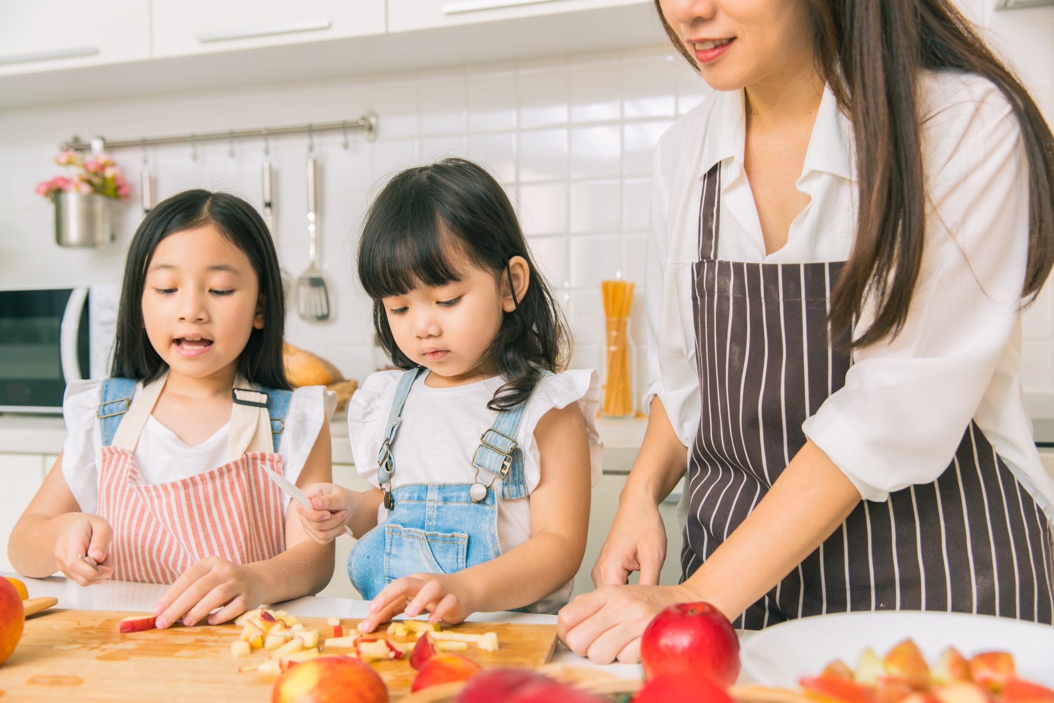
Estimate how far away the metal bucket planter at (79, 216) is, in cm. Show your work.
Edge pixels: (55, 219), (111, 219)
Physical span ≈ 15.5 cm
Span in pixels = 111 − 55 = 56 px
Focal length ≈ 790 px
Distance = focal length × physical span / span in pixels = 790 × 15.5 / 56 = 218.7 cm
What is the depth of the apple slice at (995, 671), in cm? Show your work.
Edge pixels: (970, 671), (1015, 671)
Physical span ≈ 2.3 cm
Span in pixels = 1015 − 970 = 45 px
Distance = focal length × physical span / span in pixels = 790 × 2.3 / 45 = 40.4 cm
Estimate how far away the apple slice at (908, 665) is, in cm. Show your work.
Edge pixels: (894, 645), (922, 686)
Physical span ≈ 2.5 cm
Span in pixels = √((922 − 894)² + (686 − 645)²) = 50 px
Distance = focal length × physical span / span in pixels = 790 × 2.5 / 50 = 39.5 cm
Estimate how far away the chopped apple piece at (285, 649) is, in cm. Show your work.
Edge pixels: (272, 658), (302, 639)
Physical span ≈ 2.8 cm
Span in pixels = √((302 − 272)² + (658 − 639)²) = 36 px
Distance = focal length × physical span / span in pixels = 790 × 2.8 / 36 = 61.4 cm
